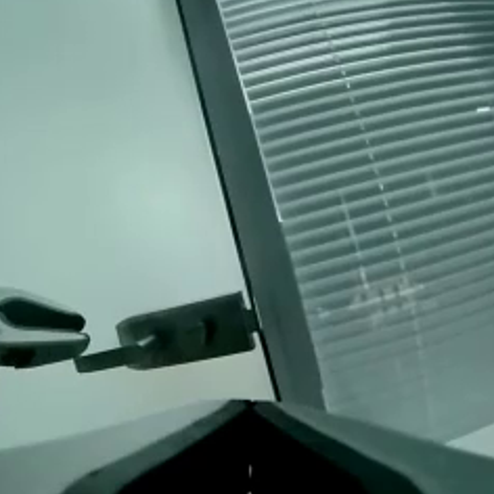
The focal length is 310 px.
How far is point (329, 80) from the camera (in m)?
0.415
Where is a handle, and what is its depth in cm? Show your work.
Location: (185, 325)
Opposite edges: (158, 311), (171, 364)
Apparent size = sqrt((171 - 158)**2 + (364 - 311)**2) = 55 px
True size ~ 6.6 cm
Distance from the camera = focal length * true size / apparent size = 310 * 6.6 / 55 = 37.2 cm
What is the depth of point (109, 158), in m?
0.437
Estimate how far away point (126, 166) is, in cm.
43.5
